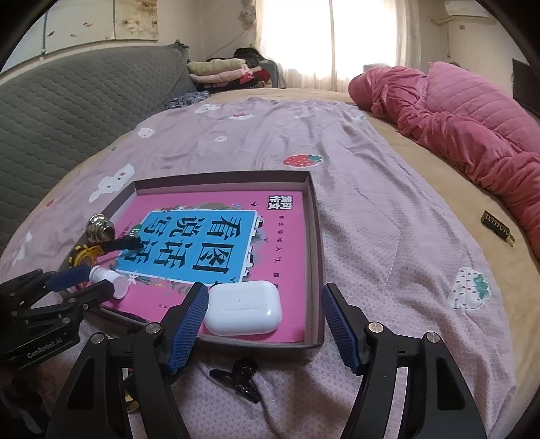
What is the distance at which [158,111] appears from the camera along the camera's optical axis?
103.3cm

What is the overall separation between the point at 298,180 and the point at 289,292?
165 millimetres

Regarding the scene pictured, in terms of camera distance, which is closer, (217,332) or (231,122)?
(217,332)

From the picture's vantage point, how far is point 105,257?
0.211 metres

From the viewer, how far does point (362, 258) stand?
0.192 metres

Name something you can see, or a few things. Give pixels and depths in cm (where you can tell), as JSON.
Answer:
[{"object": "black hair clip", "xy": [239, 375], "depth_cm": 12.1}, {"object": "tray wall", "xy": [319, 270], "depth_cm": 15.9}, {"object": "pink quilt", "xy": [473, 128]}, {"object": "grey padded headboard", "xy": [68, 101]}]

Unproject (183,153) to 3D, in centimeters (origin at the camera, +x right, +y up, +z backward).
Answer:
(-19.9, 18.6, -44.5)

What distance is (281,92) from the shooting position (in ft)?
3.881

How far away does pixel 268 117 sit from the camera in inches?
22.98

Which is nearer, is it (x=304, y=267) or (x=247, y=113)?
(x=304, y=267)

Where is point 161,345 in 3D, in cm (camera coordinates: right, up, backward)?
(-4.1, -4.4, -6.5)

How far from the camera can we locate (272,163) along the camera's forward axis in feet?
1.204

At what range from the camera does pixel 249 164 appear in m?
0.366

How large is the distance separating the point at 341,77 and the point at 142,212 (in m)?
2.739

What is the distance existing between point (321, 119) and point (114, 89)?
1.023 m

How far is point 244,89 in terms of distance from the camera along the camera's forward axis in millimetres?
1484

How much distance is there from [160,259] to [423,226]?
32.4cm

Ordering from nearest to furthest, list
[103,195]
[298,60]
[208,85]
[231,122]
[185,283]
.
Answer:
[185,283] → [103,195] → [231,122] → [208,85] → [298,60]
